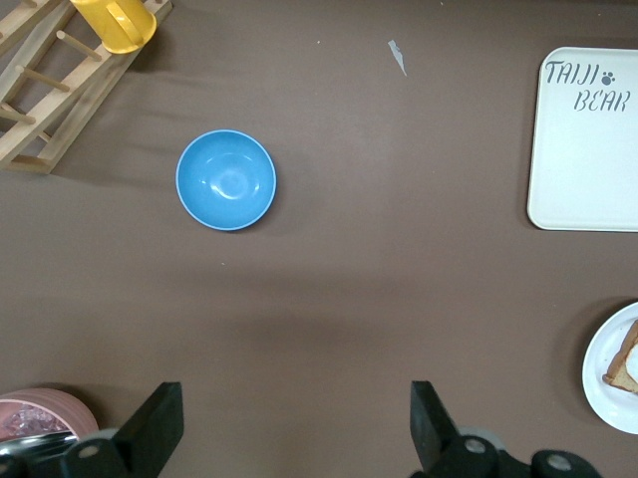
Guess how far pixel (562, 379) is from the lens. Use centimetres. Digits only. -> 62.0
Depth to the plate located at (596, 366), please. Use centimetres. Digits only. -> 60.3
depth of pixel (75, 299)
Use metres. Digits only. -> 0.582
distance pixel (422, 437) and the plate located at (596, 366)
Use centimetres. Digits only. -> 63.1
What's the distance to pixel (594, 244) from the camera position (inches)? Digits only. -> 23.4
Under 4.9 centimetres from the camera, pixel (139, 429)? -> no
